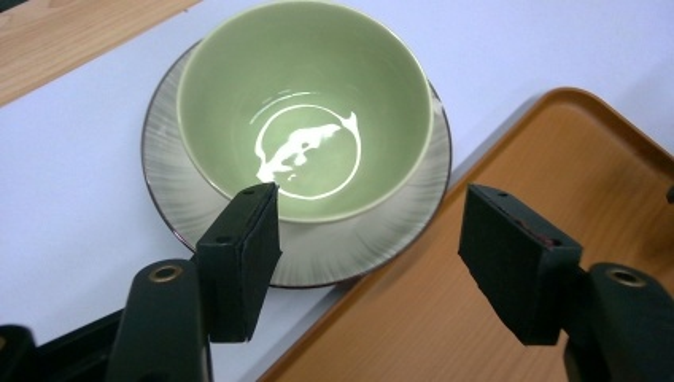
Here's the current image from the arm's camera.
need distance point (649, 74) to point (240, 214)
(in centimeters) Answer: 41.3 centimeters
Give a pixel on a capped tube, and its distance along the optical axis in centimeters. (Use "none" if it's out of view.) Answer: none
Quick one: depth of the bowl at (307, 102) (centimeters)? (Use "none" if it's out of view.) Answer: 27.0 centimeters
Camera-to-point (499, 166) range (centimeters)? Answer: 28.0 centimeters
